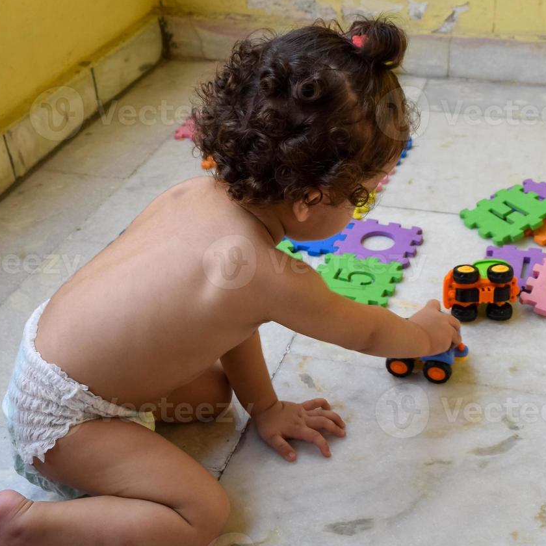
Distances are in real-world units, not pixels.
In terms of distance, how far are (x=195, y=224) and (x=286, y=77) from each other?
0.72 feet

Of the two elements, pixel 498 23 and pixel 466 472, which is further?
pixel 498 23

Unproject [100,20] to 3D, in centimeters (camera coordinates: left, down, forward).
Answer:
(48, -71, 223)

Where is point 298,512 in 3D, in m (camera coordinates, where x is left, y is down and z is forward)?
(-0.03, 0.33, 1.09)

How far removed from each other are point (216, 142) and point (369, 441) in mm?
518

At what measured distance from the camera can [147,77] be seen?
243 cm

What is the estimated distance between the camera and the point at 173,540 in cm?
100

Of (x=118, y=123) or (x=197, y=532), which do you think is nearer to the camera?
(x=197, y=532)

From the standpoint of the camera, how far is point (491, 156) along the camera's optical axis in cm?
191

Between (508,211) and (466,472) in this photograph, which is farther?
(508,211)

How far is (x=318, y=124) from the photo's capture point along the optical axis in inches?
35.2

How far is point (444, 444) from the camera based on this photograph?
118cm

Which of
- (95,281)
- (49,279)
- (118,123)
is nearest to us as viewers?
(95,281)

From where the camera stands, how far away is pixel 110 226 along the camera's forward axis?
1739 mm

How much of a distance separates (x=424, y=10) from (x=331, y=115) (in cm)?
150

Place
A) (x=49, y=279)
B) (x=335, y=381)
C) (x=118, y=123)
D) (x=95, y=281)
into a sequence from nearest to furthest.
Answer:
(x=95, y=281) → (x=335, y=381) → (x=49, y=279) → (x=118, y=123)

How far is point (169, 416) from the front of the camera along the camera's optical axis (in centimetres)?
123

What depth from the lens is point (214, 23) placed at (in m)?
2.44

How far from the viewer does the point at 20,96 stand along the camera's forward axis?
6.32ft

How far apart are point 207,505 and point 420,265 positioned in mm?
729

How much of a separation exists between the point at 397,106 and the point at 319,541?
0.58m

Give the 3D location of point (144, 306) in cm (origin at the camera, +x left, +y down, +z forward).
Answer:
(16, 4, 97)

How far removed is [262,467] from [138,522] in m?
0.24
